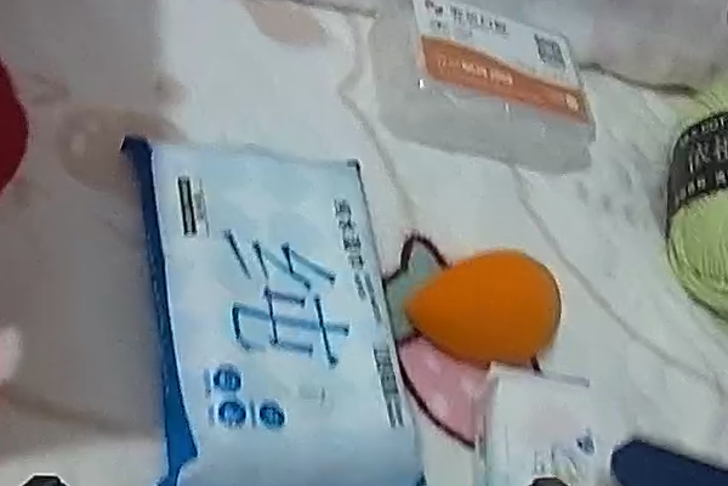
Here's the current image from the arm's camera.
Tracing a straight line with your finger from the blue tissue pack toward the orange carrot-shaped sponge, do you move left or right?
right
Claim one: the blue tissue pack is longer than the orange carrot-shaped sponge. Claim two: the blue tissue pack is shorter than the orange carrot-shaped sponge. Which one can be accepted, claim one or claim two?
claim one
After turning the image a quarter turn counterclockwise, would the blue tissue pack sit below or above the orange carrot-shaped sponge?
below
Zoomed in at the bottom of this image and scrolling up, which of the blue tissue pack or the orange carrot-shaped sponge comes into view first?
the blue tissue pack
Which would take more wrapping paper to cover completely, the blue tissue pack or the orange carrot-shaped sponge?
the blue tissue pack
